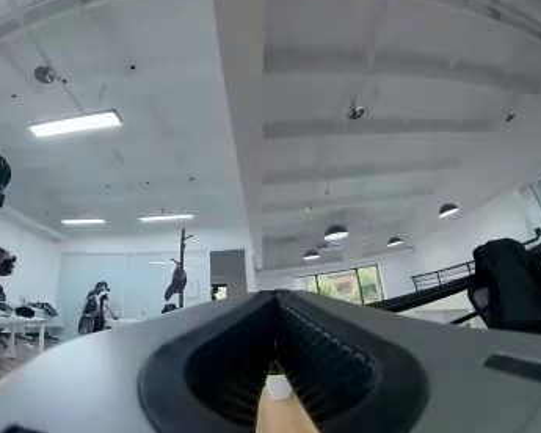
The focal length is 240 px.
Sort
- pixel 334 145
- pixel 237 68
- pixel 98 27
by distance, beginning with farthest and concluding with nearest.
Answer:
pixel 334 145 > pixel 98 27 > pixel 237 68

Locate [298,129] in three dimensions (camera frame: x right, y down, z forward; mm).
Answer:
(458, -1399, 3617)

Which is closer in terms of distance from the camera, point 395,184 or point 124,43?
point 124,43

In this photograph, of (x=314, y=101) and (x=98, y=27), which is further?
(x=314, y=101)

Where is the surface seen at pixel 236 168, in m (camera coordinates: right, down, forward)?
(-0.692, -0.944, 4.604)

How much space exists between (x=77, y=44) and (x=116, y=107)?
1038 millimetres

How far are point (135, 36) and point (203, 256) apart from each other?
15.724 feet

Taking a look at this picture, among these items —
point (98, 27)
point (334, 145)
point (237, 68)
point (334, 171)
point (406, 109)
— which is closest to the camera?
point (237, 68)

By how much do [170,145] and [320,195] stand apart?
3.62m

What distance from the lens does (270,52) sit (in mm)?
2252

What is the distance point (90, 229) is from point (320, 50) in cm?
667.6

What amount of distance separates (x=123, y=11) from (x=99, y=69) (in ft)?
2.79

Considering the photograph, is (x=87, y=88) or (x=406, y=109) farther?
(x=406, y=109)

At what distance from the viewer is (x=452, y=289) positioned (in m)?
1.14

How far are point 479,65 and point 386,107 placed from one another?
5.482 feet

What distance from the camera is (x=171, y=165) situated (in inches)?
166.25

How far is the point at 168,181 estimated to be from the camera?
472.8 centimetres

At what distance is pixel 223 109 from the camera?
3062 millimetres

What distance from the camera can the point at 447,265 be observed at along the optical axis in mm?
6036

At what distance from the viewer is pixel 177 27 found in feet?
6.03

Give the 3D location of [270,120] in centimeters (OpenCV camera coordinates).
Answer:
(-0.3, -144.0, 333.6)

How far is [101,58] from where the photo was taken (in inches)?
77.39

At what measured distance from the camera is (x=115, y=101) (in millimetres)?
2599
